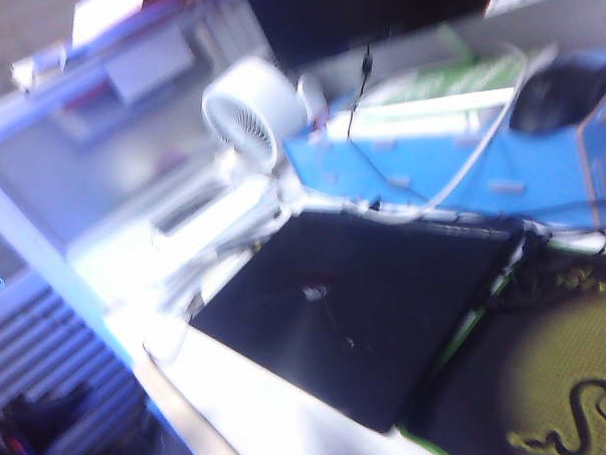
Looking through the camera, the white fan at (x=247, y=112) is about 91.1 cm away.
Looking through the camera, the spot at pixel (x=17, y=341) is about 121.9 cm away.
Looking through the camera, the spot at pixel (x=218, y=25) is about 103.7 cm away.
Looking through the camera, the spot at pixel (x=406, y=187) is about 62.0 cm away.
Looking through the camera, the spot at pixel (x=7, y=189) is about 93.9 cm away.
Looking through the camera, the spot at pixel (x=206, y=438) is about 54.4 cm away.
